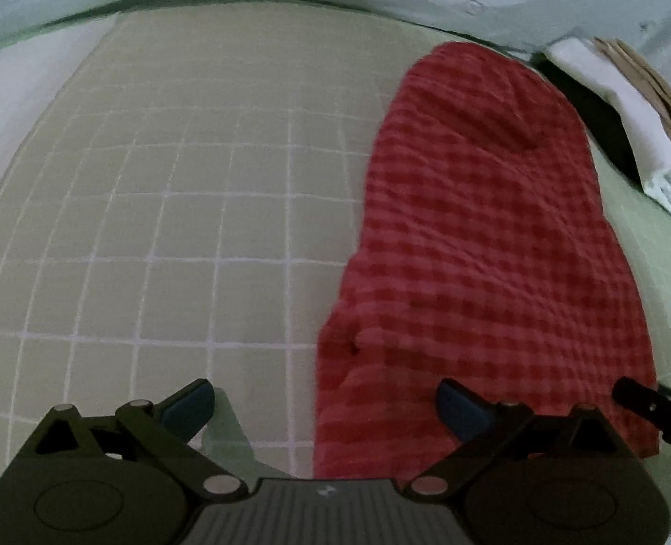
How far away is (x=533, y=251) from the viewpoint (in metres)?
0.205

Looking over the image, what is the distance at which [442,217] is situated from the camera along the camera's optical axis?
198 millimetres

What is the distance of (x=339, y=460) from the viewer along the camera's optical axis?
12.6cm

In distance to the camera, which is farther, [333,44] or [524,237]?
[333,44]

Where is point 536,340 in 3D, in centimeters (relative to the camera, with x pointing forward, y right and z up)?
(16.8, 11.1, -3.5)

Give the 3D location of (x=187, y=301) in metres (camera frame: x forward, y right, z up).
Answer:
(0.165, -0.074, -0.014)

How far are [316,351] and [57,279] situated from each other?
0.508 feet

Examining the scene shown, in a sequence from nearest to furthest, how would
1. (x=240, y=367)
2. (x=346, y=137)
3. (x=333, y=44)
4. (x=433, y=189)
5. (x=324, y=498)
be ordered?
1. (x=324, y=498)
2. (x=240, y=367)
3. (x=433, y=189)
4. (x=346, y=137)
5. (x=333, y=44)

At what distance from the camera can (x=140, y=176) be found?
0.654ft

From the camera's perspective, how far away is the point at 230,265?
0.587ft

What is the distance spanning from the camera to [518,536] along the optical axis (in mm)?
39

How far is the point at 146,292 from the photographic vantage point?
16.3 centimetres

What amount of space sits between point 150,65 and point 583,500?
411 mm

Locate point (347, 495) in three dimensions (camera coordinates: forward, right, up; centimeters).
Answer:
(5.4, 0.2, -4.0)

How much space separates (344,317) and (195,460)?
0.324 feet

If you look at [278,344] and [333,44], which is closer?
[278,344]

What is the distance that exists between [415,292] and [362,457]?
0.256 feet

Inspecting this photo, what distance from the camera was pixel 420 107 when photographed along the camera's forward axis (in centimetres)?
23.8

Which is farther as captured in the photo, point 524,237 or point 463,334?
point 524,237

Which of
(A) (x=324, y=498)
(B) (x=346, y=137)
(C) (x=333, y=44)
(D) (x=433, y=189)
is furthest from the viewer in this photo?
(C) (x=333, y=44)

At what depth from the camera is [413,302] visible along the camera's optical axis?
0.158m

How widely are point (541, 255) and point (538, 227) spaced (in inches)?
0.77

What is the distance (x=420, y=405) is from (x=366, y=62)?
0.332 m
